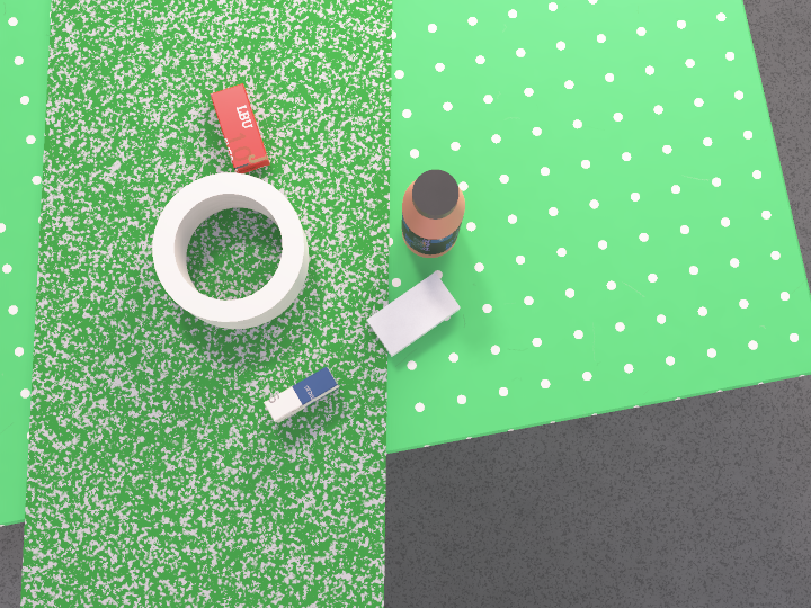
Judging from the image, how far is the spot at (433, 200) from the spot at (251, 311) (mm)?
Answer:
159 mm
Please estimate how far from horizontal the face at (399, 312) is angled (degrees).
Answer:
0°
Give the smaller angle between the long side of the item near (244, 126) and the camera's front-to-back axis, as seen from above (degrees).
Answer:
22°
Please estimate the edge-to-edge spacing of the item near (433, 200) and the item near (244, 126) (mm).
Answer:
108 mm
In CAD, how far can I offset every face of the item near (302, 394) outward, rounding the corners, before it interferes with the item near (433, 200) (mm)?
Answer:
107 mm
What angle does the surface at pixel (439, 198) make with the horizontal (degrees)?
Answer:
0°
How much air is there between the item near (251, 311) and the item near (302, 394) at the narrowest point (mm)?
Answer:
53 mm
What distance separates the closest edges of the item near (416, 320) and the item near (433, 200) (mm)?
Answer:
13 mm
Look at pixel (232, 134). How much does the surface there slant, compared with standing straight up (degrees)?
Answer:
90°
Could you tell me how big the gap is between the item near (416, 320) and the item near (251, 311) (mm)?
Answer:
54 mm
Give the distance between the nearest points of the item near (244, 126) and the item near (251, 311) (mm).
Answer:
9 mm
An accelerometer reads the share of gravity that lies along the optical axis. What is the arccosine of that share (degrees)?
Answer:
7°
